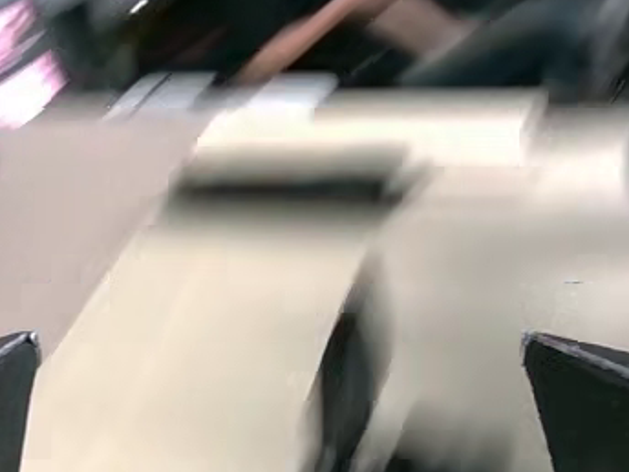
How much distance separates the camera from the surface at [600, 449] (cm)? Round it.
9 cm
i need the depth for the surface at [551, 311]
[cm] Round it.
41 cm
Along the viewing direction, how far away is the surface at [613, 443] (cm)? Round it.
8 cm
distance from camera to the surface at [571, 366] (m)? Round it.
0.09 m
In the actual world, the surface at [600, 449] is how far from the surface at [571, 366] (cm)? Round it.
1 cm
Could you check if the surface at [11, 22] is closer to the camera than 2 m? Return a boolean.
true
